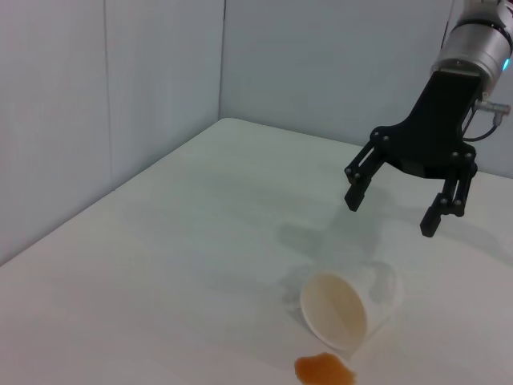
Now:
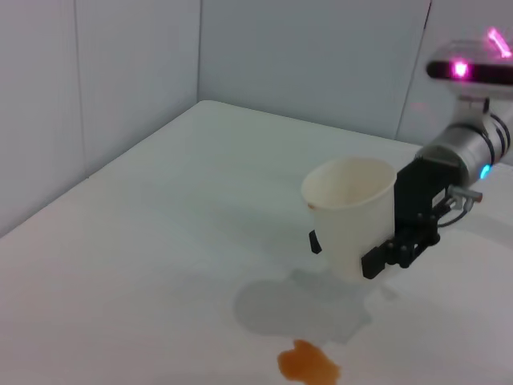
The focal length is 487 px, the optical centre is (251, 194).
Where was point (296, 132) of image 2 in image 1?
[314, 149]
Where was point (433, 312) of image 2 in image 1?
[449, 323]
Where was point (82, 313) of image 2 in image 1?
[108, 316]
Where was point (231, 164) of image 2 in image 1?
[250, 179]
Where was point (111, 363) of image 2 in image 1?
[134, 364]
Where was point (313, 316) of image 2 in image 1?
[330, 324]
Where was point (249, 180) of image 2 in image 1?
[268, 194]
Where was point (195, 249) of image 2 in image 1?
[216, 259]
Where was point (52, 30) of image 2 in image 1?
[84, 50]
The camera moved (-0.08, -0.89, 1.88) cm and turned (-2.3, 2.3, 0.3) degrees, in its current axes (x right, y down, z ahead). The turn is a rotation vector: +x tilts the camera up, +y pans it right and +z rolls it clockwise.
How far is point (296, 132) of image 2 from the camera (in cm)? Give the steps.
Same point in image 1: (314, 149)
Lens distortion: small
With the camera's turn undone = (314, 149) rotated by (2.3, -2.3, -0.3) degrees = (294, 129)
Parallax in y = 129 − 132 = -3 px, too small to triangulate
Estimated depth ≈ 86.3 cm
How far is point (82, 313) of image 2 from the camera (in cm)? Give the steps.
Same point in image 1: (108, 316)
Lens distortion: small
With the camera's turn undone = (108, 316) rotated by (2.3, -2.3, -0.3) degrees = (89, 298)
Parallax in y = 298 − 313 = -15 px
Pixels from centre = 298 − 194 = 104 px
Depth = (focal length × move down − pixels from centre × move ahead) ÷ parallax = (487 × (-0.89) − 104 × 1.88) ÷ (-15) = (-433.43 − 195.52) ÷ (-15) = -628.95 ÷ (-15) = 41.9 cm
